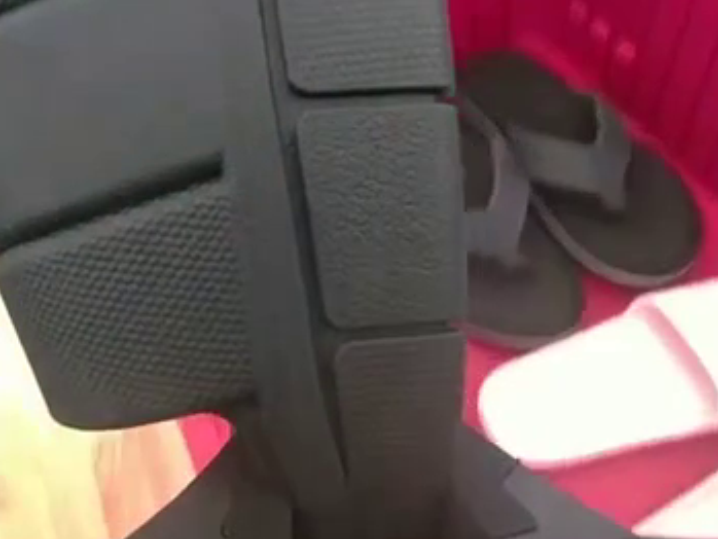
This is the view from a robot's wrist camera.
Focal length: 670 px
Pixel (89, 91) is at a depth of 2.7 inches.
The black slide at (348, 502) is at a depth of 3.0 inches.
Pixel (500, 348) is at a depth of 20.9 inches.
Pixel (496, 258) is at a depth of 21.3 inches.
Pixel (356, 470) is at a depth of 3.0 inches.
